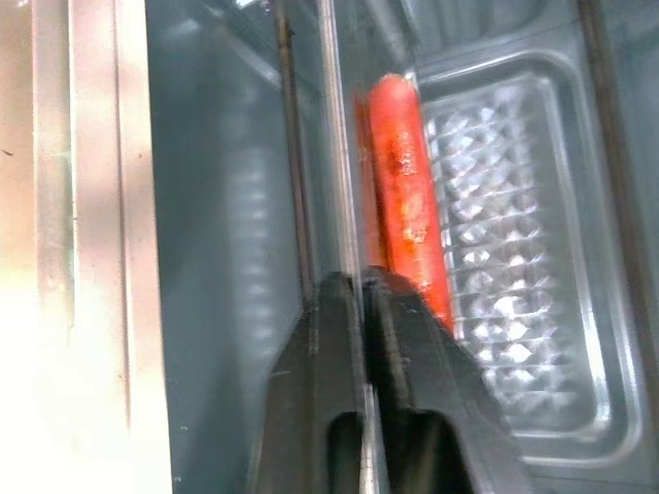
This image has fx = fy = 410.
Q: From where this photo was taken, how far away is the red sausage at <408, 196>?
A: 11.7 centimetres.
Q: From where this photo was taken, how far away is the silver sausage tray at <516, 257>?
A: 27.1 centimetres.
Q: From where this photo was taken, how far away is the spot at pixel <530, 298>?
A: 26.3 centimetres.
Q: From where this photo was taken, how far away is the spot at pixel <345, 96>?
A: 9.8 centimetres.
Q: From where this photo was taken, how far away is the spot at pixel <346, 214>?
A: 8.8 centimetres.
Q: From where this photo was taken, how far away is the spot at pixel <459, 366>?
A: 6.4 centimetres.
